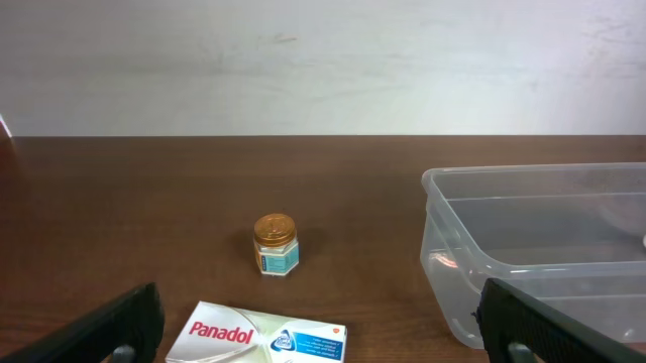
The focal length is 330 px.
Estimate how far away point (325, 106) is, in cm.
60.4
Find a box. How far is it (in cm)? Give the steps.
Position in the image: (229, 334)
Edge pixels: (181, 332), (346, 332)
Span in the image = 346 - 181 = 165 px
Real span ≈ 12.3 cm
Depth = focal length * real span / span in the image = 330 * 12.3 / 165 = 24.6 cm
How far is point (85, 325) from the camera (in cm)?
6.8
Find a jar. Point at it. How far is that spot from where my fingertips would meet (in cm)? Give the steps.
Where the fingertips would meet: at (320, 298), depth ≈ 9.5 cm
Jar: at (275, 228), depth ≈ 30.9 cm
Ahead = object depth - fingertip depth = 30.9 - 9.5 = 21.4 cm
Right of the fingertips ≈ -4.5 cm
Down from the fingertips ≈ 0.9 cm
Total distance = sqrt(ahead^2 + right^2 + down^2) = sqrt(21.4^2 + (-4.5)^2 + 0.9^2) = 21.9 cm
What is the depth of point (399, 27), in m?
0.541
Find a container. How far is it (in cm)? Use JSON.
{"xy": [535, 226], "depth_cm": 35.2}
